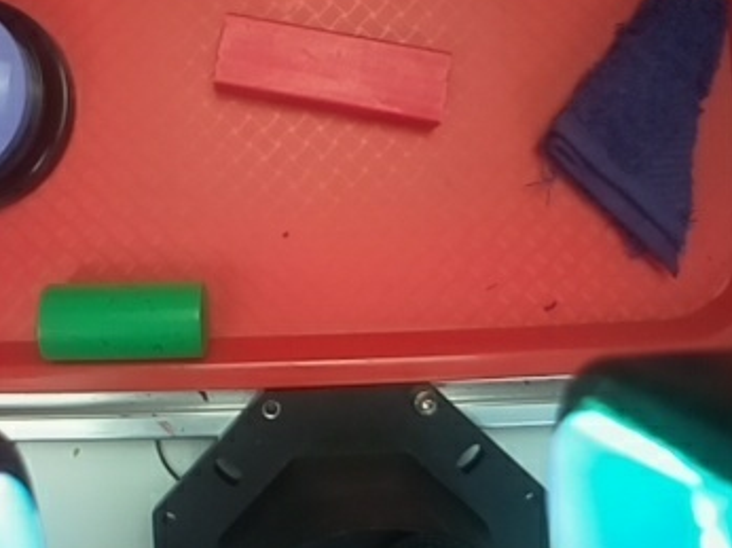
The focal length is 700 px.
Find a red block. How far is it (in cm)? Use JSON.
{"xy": [335, 70], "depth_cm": 27.9}
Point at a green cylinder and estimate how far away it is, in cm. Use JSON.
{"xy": [119, 320], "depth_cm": 25.6}
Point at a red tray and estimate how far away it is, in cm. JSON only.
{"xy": [295, 227], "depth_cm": 28.4}
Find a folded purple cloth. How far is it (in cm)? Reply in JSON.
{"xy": [646, 138], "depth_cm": 28.4}
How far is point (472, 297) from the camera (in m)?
0.28
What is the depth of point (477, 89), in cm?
28.9
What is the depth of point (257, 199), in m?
0.28
